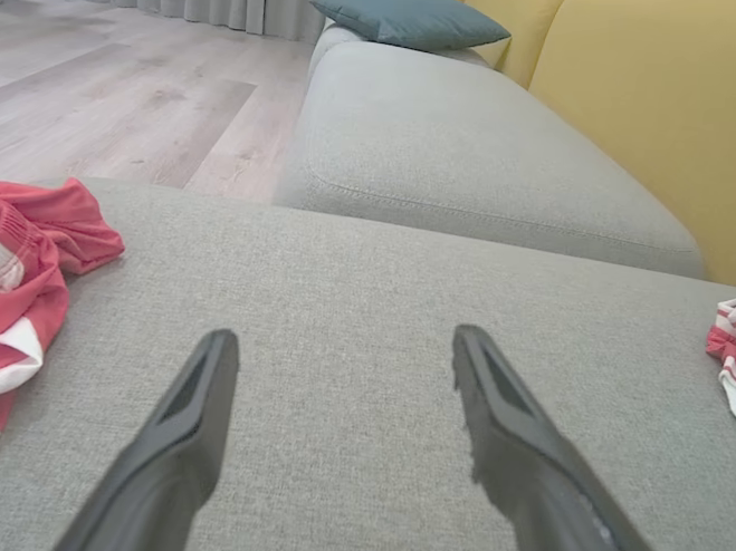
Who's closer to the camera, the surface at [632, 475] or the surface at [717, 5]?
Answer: The surface at [632, 475]
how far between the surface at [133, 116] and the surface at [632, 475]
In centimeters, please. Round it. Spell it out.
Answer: One hundred seventy-six centimetres
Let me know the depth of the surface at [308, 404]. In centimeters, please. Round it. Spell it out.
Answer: Twenty-six centimetres
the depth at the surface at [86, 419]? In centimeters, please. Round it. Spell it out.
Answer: Twenty-three centimetres
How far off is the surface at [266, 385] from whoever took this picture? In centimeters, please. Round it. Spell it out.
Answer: Twenty-seven centimetres
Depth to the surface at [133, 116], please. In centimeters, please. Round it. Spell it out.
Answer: One hundred sixty-eight centimetres
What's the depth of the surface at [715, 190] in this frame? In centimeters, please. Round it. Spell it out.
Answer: Seventy-eight centimetres
